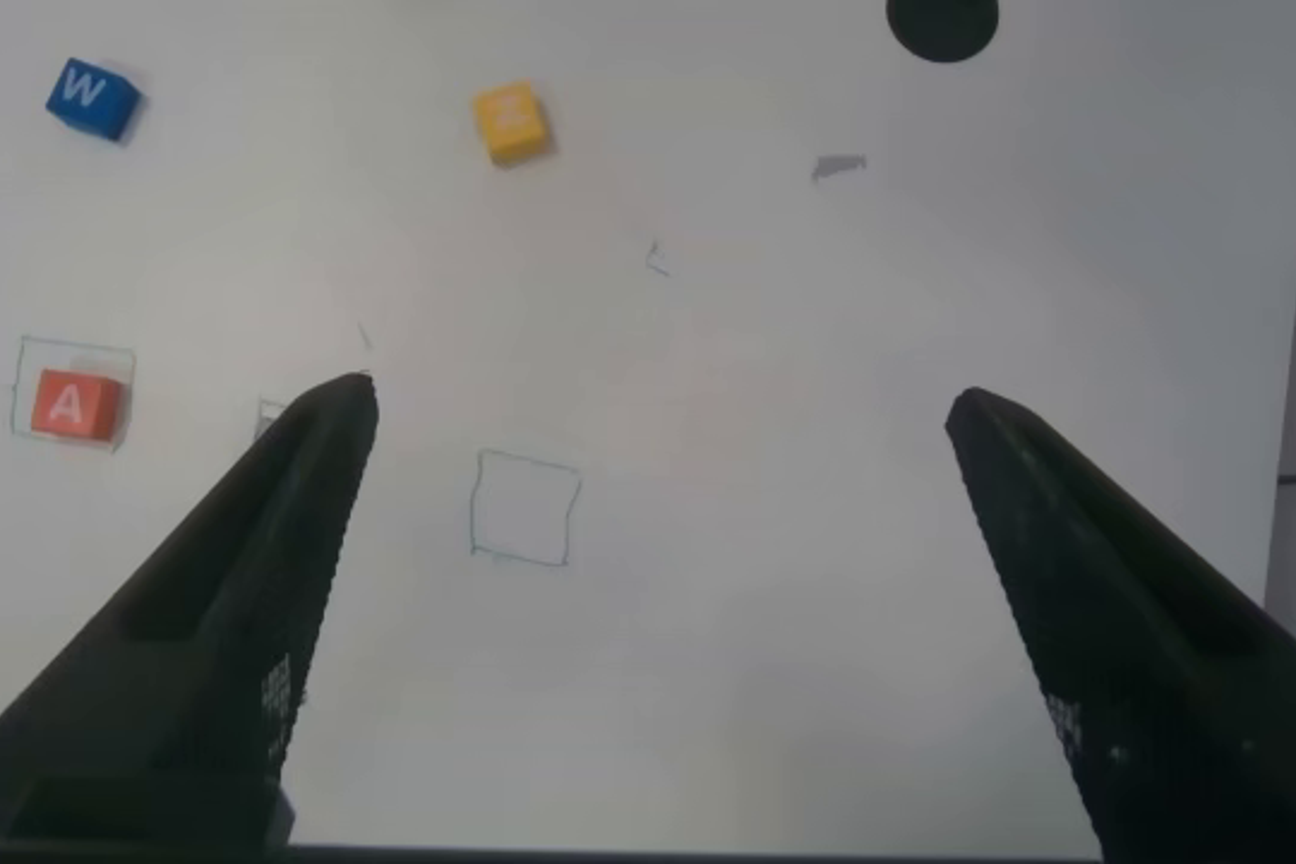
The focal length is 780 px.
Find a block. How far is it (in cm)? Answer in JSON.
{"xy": [92, 99], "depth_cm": 37.7}
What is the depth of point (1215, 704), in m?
0.071
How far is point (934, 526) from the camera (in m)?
0.378
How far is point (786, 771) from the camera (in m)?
0.366
